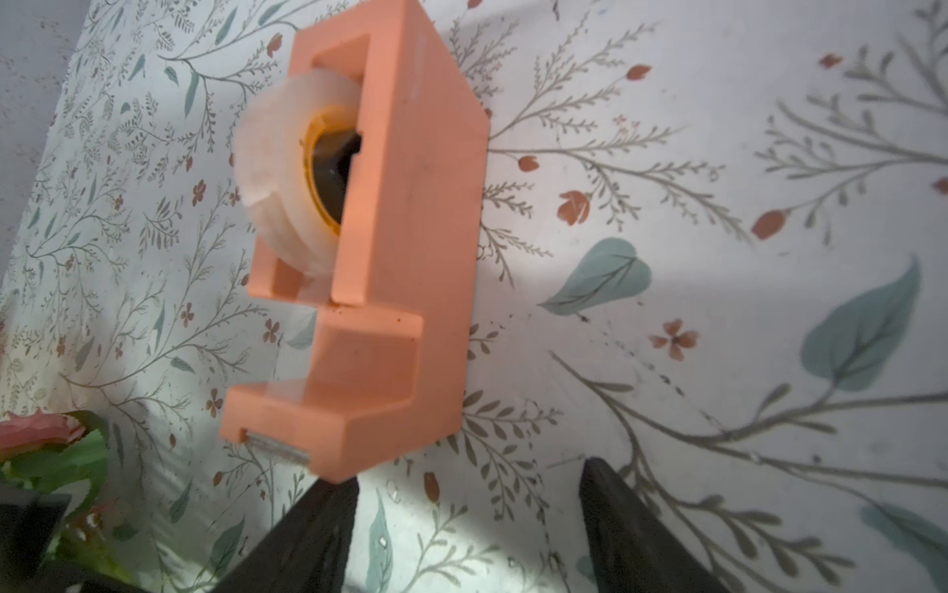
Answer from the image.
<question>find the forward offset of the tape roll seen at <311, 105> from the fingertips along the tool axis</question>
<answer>25 millimetres</answer>
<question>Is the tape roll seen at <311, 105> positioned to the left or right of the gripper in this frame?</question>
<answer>left</answer>
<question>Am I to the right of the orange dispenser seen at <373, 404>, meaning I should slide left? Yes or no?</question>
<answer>yes</answer>
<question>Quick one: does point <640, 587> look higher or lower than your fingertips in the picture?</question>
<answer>lower</answer>
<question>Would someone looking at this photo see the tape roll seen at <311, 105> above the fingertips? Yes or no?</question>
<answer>yes</answer>
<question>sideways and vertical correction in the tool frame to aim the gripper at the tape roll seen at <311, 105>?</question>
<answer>39 millimetres to the left, then 89 millimetres up</answer>
